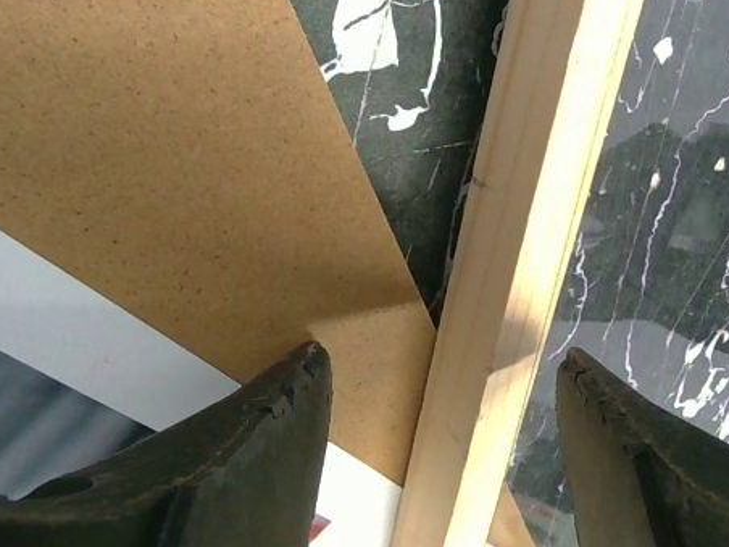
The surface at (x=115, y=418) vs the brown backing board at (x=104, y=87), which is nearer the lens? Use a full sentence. Of the surface at (x=115, y=418) and the brown backing board at (x=104, y=87), the shallower in depth is the brown backing board at (x=104, y=87).
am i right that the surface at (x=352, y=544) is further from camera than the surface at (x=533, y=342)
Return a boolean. True
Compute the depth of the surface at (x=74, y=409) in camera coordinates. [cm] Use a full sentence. The distance from the camera to the surface at (x=74, y=409) is 13.3 cm.
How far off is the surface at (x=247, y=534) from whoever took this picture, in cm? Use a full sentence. The distance from the camera to the surface at (x=247, y=534) is 9.2 cm.
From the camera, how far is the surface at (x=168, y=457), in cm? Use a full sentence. From where the picture was taken, the surface at (x=168, y=457) is about 8.7 cm away.
